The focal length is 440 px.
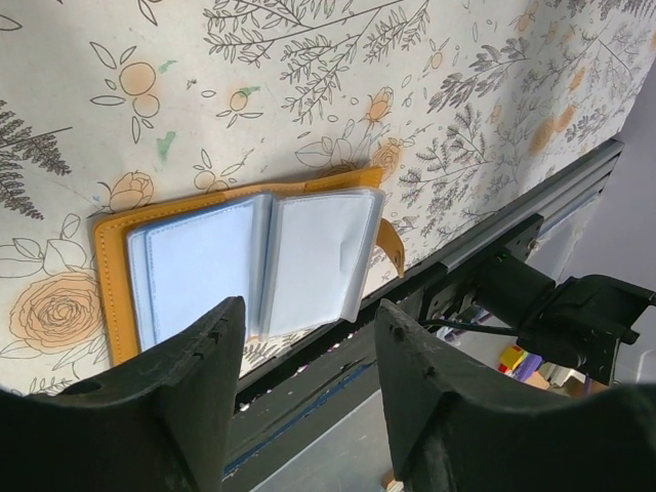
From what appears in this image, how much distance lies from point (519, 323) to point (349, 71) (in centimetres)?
31.7

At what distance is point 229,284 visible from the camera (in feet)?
0.73

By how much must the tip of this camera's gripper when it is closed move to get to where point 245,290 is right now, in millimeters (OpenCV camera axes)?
(-37, 3, 84)

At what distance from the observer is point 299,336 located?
0.31 m

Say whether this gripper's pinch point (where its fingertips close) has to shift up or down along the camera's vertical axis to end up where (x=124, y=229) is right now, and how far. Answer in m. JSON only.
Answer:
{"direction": "up", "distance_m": 0.027}

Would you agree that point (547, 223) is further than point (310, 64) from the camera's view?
Yes

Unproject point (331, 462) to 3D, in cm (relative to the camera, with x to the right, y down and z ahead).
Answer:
(0.4, 23.7, 47.7)

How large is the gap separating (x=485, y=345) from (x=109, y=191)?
0.61 m

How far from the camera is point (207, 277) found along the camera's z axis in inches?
8.24

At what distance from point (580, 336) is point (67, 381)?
382 millimetres

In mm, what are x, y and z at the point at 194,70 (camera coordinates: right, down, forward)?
(-50, -66, 164)

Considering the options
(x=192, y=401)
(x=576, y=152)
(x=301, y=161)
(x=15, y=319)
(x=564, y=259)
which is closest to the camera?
(x=192, y=401)

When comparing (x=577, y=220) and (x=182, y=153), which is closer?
(x=182, y=153)

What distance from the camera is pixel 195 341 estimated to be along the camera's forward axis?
0.328 feet

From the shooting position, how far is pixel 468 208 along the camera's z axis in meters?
0.39

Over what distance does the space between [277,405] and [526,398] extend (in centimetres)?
29.7

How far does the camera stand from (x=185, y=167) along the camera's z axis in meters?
0.18

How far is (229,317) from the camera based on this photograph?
0.12 metres

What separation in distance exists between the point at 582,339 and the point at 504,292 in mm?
81

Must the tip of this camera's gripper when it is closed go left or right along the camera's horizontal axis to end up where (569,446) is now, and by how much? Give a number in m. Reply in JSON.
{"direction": "right", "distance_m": 0.029}

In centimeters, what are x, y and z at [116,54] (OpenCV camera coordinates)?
(-7.0, -6.3, 14.4)

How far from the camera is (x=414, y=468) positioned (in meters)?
0.09

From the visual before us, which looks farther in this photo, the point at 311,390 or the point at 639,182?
the point at 639,182

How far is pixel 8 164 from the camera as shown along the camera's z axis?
0.14 meters

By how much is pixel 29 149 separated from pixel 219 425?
10.9 cm

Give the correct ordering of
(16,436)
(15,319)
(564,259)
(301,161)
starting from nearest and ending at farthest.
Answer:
(16,436), (15,319), (301,161), (564,259)

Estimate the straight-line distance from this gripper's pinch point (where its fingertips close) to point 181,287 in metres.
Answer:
0.08
